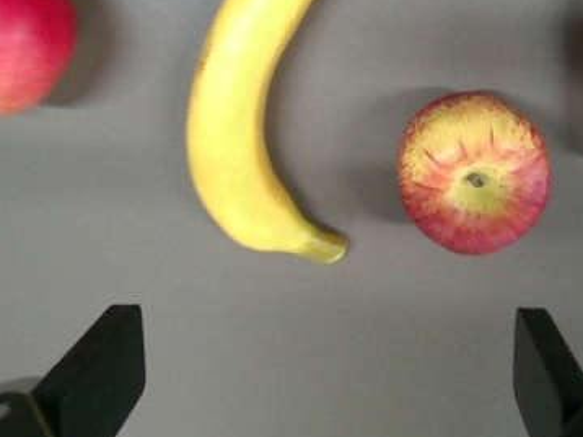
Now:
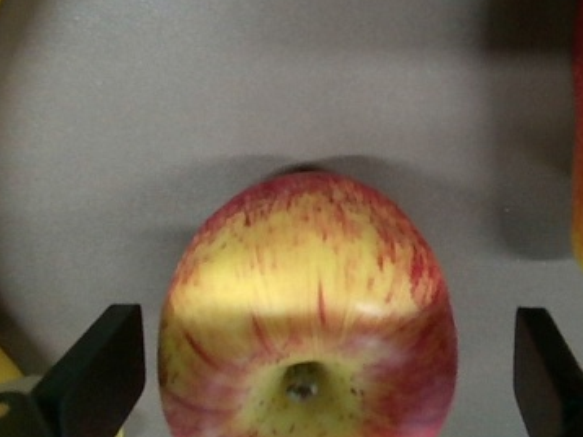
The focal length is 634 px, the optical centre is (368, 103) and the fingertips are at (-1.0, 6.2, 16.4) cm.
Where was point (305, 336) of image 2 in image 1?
[483, 152]
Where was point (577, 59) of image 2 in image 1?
out of view
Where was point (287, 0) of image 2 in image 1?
[458, 6]
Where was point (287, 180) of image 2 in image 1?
[458, 95]
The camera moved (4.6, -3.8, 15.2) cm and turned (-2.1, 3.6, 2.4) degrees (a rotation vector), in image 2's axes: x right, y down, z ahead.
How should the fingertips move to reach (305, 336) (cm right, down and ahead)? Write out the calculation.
In image 1: (483, 152)
Lens distortion: small
With the camera's turn undone = (483, 152) rotated by (2.1, -3.6, -2.4) degrees = (444, 124)
Disparity in y = 124 - 336 = -212 px
Pixels from centre = 124 - 103 = 21 px
Depth = (focal length * move down - pixels from centre * move ahead) / disparity = (634 * (-3.8) - 21 * 15.2) / (-212) = (-2409.2 - 319.2) / (-212) = -2728.4 / (-212) = 12.9 cm
Right of the camera = (x - centre x) * depth / focal length = (305 - 368) * 12.9 / 634 = -1.3 cm
Down from the camera = (y - centre y) * depth / focal length = (336 - 103) * 12.9 / 634 = 4.7 cm
From the fingertips = (right, down, depth) - fingertips = (-1.3, 4.7, 12.9) - (-1.0, 6.2, 16.4) = (-0.3, -1.5, -3.5) cm
Between the fingers? maybe
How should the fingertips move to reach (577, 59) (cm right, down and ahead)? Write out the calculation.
In image 1: out of view, so can't triangulate
Depth by eye ~ 16.0 cm
Right of the camera = (x - centre x) * depth / focal length = (577 - 368) * 16.0 / 634 = 5.3 cm
Down from the camera = (y - centre y) * depth / focal length = (59 - 103) * 16.0 / 634 = -1.1 cm
From the fingertips = (right, down, depth) - fingertips = (5.3, -1.1, 16.0) - (-1.0, 6.2, 16.4) = (6.3, -7.3, -0.4) cm
Between the fingers? no
